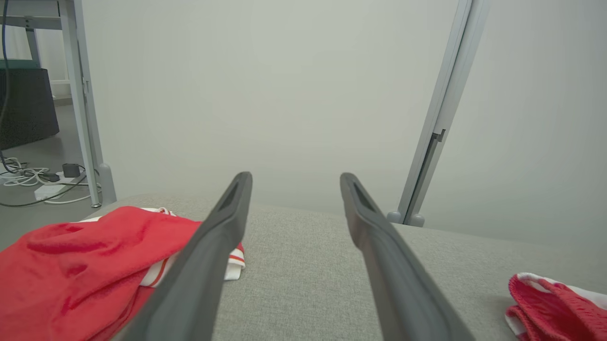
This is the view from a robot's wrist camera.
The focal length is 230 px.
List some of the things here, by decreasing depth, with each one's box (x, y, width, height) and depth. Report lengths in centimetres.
black power adapter: [62, 163, 19, 15], 101.7 cm
red cloth: [0, 207, 200, 134], 19.2 cm

